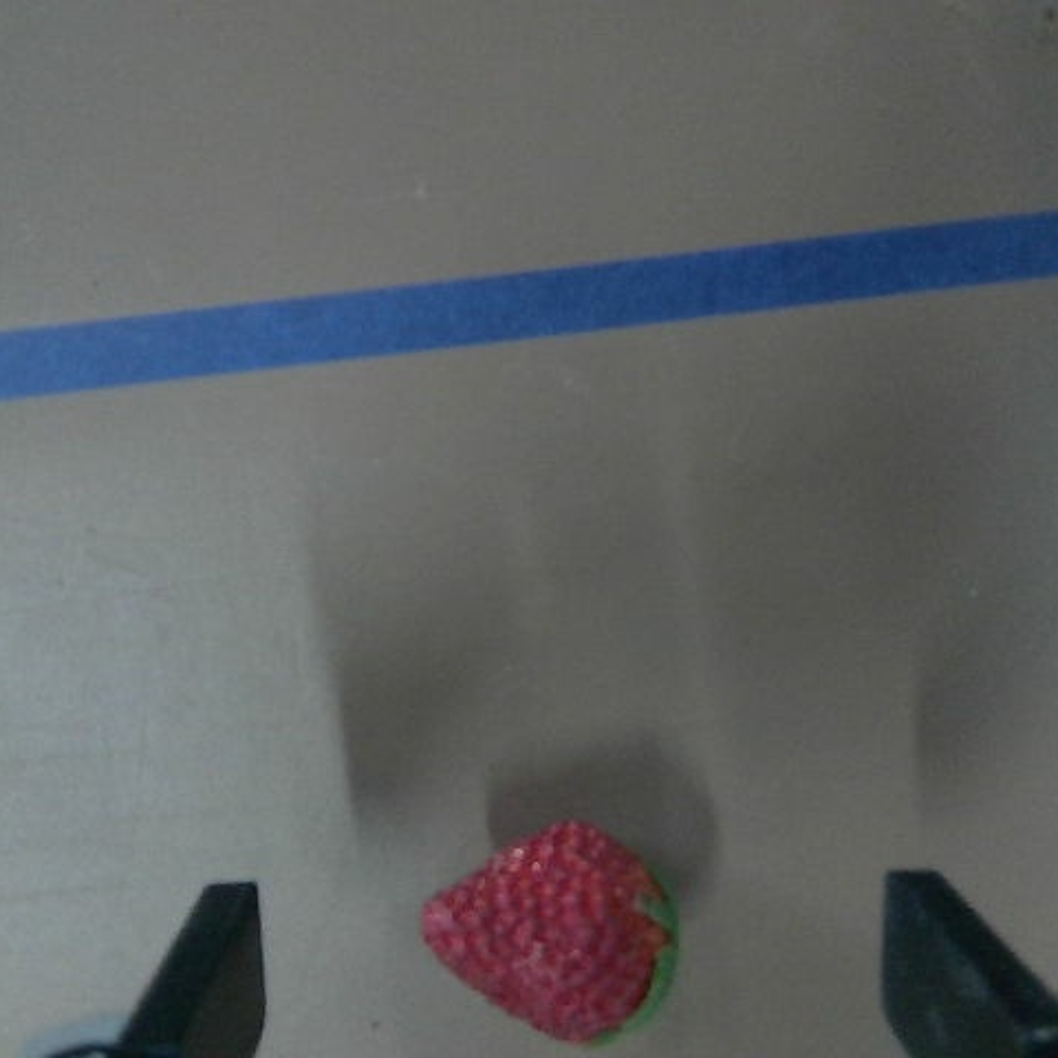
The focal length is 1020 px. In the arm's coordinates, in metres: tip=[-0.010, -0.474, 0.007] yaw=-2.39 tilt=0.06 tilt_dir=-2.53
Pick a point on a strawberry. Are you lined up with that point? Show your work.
Strawberry: at (552, 962)
Going straight down, the gripper lands at: (566, 900)
Gap right in the picture ≈ -0.003 m
Gap up in the picture ≈ -0.004 m
Picture right, in the arm's axes = (cos(yaw), sin(yaw)) = (cos(-2.39), sin(-2.39)) = (-0.731, -0.683)
Picture up, in the arm's axes = (-sin(yaw), cos(yaw)) = (0.683, -0.731)
Move = gap right * picture right + gap up * picture up = -0.003 * (-0.731, -0.683) + (-0.004) * (0.683, -0.731) = (-0.001, 0.005) m
New position = tip + move = (-0.010, -0.474) + (-0.001, 0.005) = (-0.011, -0.469) m
Distance to move = sqrt((-0.001)^2 + 0.005^2) = 0.005 m
Lined up (within 0.02 m)? 0.005 < 0.02, so yes
